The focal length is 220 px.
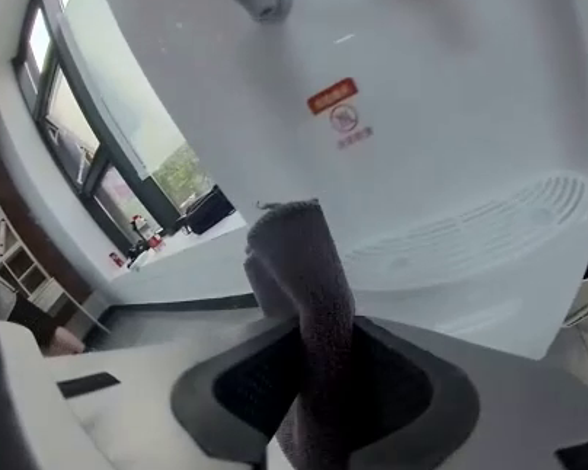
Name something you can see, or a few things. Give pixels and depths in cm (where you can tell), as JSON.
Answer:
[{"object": "white water dispenser", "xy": [446, 92]}, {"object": "dark grey cloth", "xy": [304, 309], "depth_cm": 9.3}]

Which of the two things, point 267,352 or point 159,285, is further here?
point 159,285

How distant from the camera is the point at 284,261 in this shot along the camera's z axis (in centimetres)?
10.1

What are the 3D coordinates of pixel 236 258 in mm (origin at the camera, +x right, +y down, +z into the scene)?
(-210, 86, 809)

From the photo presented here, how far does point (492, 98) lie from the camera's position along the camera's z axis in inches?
3.71

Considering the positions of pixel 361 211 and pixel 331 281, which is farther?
pixel 361 211

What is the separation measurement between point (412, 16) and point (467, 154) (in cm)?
10.4

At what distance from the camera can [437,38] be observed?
87mm

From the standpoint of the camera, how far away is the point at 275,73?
124 mm

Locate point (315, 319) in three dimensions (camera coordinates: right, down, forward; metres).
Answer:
(0.008, 0.036, 0.092)

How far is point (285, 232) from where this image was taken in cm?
10.4

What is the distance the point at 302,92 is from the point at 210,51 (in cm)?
6.7

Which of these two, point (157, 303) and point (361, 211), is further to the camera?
point (157, 303)

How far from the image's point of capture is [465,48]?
0.084 m

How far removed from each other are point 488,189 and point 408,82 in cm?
10.7

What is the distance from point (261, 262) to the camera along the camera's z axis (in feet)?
0.360

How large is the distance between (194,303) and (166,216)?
0.562m

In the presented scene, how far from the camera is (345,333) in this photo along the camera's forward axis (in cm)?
9.3
